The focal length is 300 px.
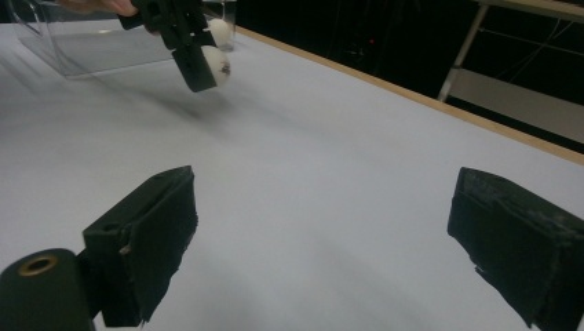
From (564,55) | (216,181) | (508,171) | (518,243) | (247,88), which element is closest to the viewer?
(518,243)

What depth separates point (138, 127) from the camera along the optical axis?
0.28 meters

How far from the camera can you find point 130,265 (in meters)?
0.06

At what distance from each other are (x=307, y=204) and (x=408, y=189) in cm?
9.5

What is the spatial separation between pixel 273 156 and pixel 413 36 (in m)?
1.51

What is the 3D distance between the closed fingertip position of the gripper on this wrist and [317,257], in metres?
0.09

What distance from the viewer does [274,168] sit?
25.7 cm

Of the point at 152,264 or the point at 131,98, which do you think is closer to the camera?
the point at 152,264

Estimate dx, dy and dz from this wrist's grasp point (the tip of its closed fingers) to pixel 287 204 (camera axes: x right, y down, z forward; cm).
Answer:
(-1.2, 2.3, 11.2)

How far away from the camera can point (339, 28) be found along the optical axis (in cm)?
165.4

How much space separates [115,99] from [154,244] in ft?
0.99

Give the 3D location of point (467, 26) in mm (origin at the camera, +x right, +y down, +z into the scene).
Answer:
(812, -637, 1371)

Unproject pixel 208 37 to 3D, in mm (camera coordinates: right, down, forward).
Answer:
(-79, -122, 286)

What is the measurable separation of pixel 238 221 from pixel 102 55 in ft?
0.96

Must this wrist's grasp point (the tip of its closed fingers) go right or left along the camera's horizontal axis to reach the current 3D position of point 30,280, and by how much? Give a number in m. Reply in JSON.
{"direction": "left", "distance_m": 0.056}

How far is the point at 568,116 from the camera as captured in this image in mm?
1378

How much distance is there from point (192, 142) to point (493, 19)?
165.2 cm

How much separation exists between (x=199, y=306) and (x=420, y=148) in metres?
0.27

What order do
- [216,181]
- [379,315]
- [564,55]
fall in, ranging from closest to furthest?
[379,315]
[216,181]
[564,55]

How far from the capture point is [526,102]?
1.43 meters

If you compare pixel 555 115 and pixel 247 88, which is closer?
pixel 247 88

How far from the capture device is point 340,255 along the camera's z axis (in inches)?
7.63

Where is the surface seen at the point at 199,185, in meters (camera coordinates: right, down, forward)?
(-0.070, 0.016, 0.228)

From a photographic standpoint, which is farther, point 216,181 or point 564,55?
point 564,55

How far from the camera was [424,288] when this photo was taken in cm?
18.2

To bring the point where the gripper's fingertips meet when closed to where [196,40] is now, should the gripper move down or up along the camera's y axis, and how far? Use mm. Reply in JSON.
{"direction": "up", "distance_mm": 125}

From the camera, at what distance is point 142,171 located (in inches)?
9.10
